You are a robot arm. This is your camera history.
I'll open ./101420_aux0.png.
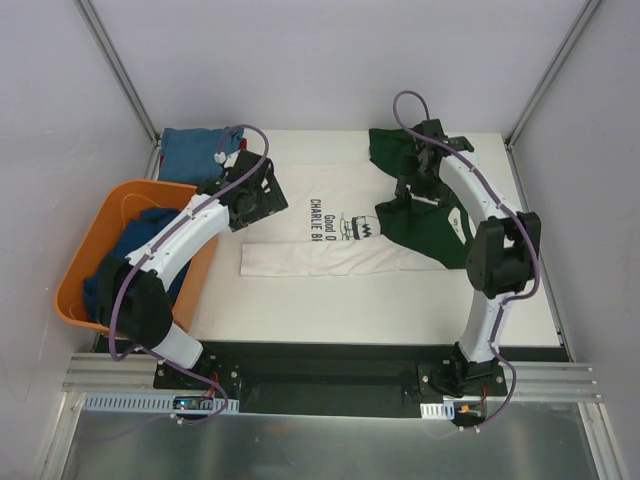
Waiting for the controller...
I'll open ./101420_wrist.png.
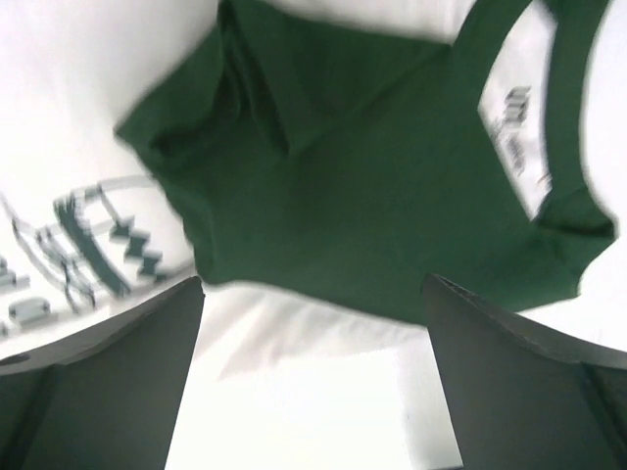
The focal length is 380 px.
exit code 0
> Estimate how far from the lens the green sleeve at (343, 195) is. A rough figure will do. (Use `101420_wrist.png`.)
240 millimeters.
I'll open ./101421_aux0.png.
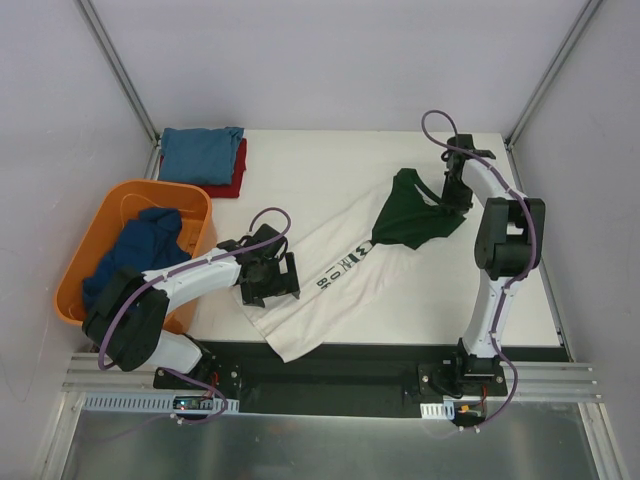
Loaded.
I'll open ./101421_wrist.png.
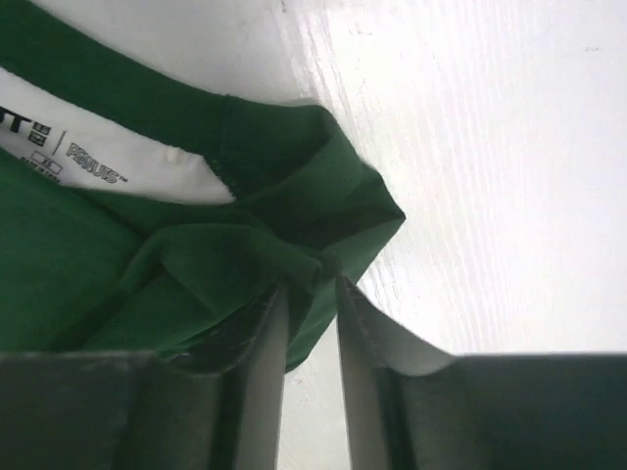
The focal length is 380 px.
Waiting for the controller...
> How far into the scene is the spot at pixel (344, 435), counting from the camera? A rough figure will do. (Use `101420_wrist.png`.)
356 millimeters.
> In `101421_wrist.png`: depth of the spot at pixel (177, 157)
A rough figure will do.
146 millimeters.
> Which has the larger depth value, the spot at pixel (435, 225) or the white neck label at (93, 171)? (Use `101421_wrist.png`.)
The spot at pixel (435, 225).
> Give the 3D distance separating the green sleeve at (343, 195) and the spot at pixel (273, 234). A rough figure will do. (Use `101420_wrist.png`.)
50 millimeters.
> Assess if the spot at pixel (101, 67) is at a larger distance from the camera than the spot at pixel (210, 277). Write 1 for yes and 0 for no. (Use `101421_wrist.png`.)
0
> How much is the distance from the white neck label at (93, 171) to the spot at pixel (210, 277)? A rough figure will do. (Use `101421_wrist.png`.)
60 millimeters.
